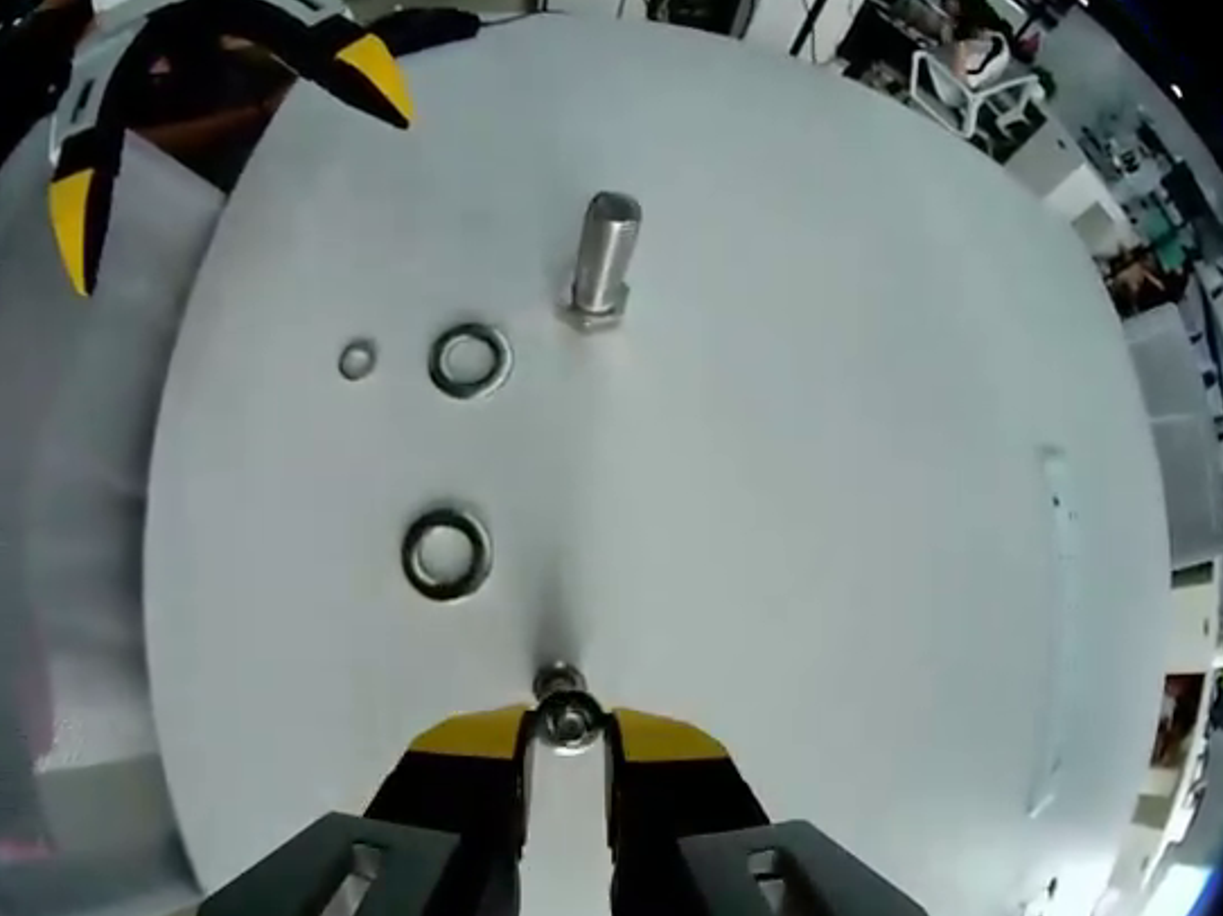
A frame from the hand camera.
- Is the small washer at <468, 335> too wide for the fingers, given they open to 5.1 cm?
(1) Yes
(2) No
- 2
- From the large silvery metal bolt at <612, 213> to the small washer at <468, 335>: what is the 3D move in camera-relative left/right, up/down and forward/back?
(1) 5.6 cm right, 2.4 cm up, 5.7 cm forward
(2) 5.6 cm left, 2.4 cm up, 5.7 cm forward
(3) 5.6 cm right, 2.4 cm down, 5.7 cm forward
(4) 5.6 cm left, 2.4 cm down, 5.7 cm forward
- 4
